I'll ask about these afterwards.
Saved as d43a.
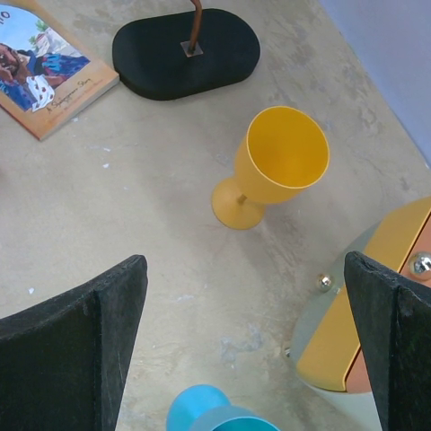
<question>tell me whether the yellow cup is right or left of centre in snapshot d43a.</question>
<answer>Right</answer>
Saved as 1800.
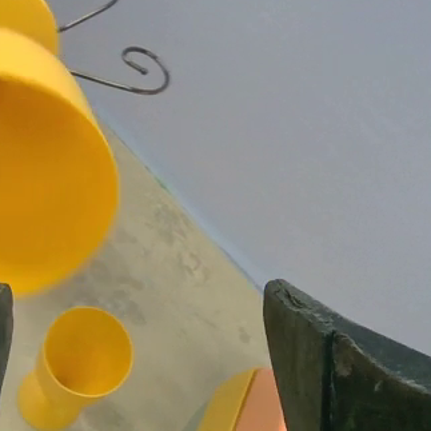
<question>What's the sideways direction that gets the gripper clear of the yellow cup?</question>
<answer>Right</answer>
